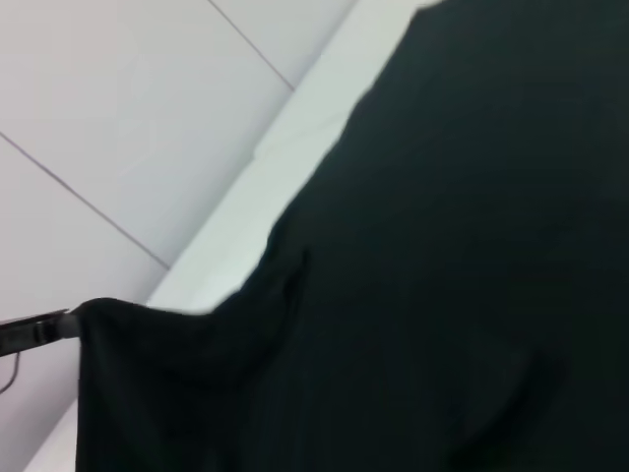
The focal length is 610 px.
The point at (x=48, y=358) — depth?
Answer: 894 millimeters
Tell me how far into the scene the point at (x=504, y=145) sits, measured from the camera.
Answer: 455 millimeters
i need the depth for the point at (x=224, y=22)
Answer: 1061 millimeters
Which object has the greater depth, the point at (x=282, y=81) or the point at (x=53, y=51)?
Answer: the point at (x=282, y=81)
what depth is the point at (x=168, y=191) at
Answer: 1001 millimeters
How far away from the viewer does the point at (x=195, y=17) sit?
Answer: 1033 millimeters
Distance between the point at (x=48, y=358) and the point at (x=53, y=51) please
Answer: 445 millimeters
